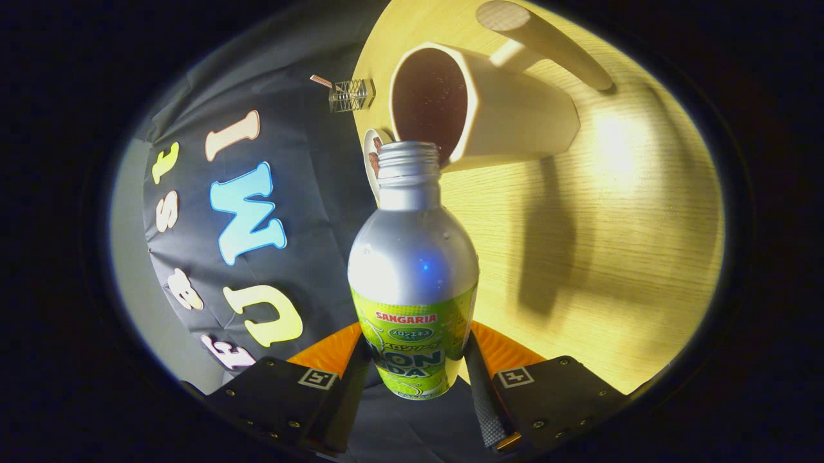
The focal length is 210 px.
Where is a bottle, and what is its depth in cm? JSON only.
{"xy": [413, 258], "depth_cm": 7.9}
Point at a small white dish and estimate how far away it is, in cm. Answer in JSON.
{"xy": [373, 132], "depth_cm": 41.7}
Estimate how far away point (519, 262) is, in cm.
20.5
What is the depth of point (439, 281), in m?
0.080
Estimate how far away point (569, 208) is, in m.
0.133
